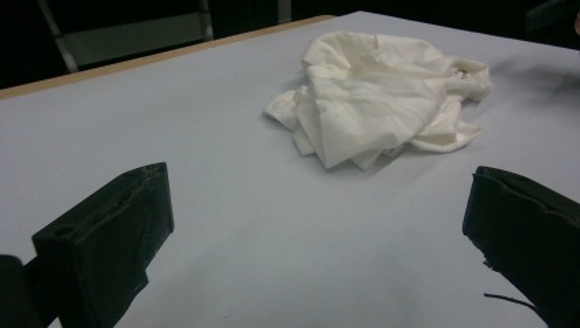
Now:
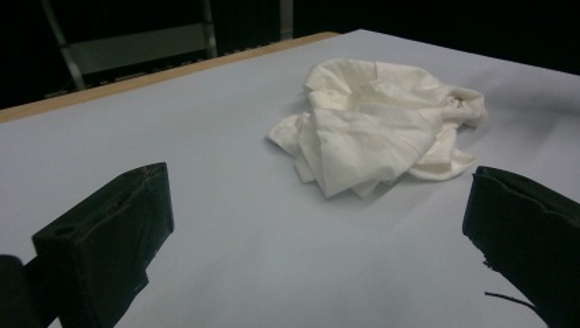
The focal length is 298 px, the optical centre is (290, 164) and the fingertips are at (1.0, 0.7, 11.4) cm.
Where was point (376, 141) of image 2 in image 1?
[378, 108]
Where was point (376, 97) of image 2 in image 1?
[377, 68]
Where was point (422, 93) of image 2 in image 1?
[424, 64]
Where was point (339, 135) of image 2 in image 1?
[339, 104]
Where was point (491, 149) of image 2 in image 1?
[498, 122]
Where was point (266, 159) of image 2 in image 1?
[263, 134]
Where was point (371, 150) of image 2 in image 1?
[372, 117]
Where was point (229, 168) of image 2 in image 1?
[225, 143]
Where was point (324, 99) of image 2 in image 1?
[323, 72]
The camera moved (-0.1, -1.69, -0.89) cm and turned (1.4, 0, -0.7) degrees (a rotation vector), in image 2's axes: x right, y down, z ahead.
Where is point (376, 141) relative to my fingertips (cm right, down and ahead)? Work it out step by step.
In image 1: (378, 108)
Lens distortion: small
Corrected for the turn = (378, 108) rotated by (-1.4, 0, 0.7) degrees = (378, 117)
Shift in y = 117 - 141 = -24 px
Pixels from centre = 117 - 164 = -47 px
Depth = (focal length * move down - pixels from centre * move ahead) / shift = (298 * (-1.69) - (-47) * (-0.89)) / (-24) = (-503.62 - 41.83) / (-24) = -545.45 / (-24) = 22.7 cm
Right of the camera = (x - centre x) * depth / focal length = (376 - 290) * 22.7 / 298 = 6.6 cm
Down from the camera = (y - centre y) * depth / focal length = (141 - 164) * 22.7 / 298 = -1.8 cm
From the fingertips = (right, down, depth) - fingertips = (6.6, -1.8, 22.7) - (1.0, 0.7, 11.4) = (5.6, -2.5, 11.3) cm
If I closed now, would that point be between the fingertips? no
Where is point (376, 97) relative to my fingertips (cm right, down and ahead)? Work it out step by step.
In image 1: (377, 68)
Lens distortion: small
Corrected for the turn = (377, 68) rotated by (-1.4, 0, 0.7) degrees = (377, 77)
Shift in y = 77 - 97 = -20 px
Pixels from centre = 77 - 164 = -87 px
Depth = (focal length * move down - pixels from centre * move ahead) / shift = (298 * (-1.69) - (-87) * (-0.89)) / (-20) = (-503.62 - 77.43) / (-20) = -581.05 / (-20) = 29.1 cm
Right of the camera = (x - centre x) * depth / focal length = (376 - 290) * 29.1 / 298 = 8.4 cm
Down from the camera = (y - centre y) * depth / focal length = (97 - 164) * 29.1 / 298 = -6.5 cm
From the fingertips = (right, down, depth) - fingertips = (8.4, -6.5, 29.1) - (1.0, 0.7, 11.4) = (7.4, -7.2, 17.7) cm
If I closed now, would that point be between the fingertips? no
